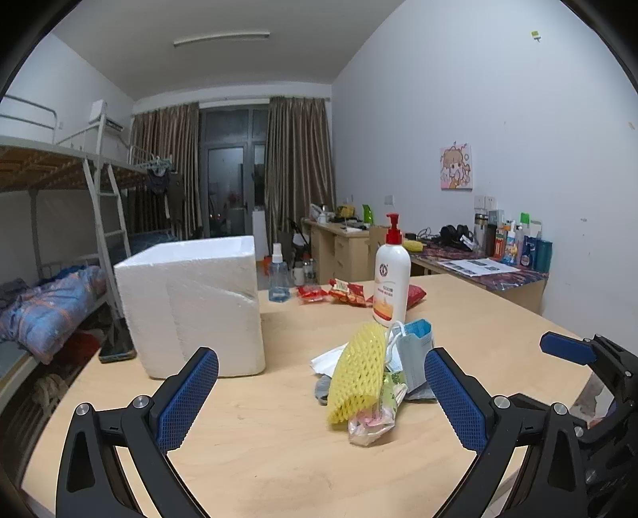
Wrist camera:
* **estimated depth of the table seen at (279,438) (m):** 0.20
